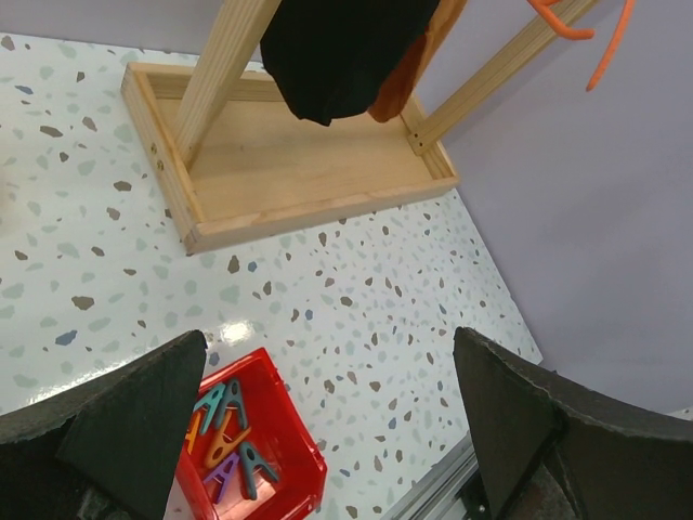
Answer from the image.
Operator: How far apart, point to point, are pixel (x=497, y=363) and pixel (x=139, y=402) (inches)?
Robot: 3.5 inches
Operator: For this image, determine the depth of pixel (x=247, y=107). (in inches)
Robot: 25.8 inches
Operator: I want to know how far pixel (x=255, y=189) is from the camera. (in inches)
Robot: 23.8 inches
